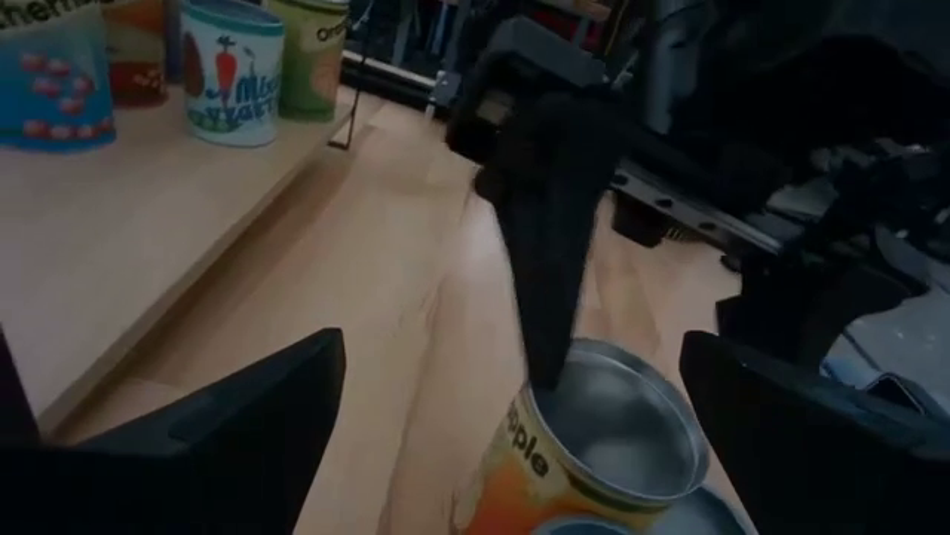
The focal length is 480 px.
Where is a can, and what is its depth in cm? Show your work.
Location: (598, 452)
Edge pixels: (504, 420), (664, 509)
Span in the image = √((664 − 504)² + (509 − 420)²) = 183 px
Actual span ≈ 5.8 cm
Distance = focal length × actual span ÷ span in the image = 480 × 5.8 ÷ 183 = 15.2 cm
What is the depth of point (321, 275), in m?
0.330
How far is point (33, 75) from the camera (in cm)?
25.0
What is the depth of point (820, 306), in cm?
16.9
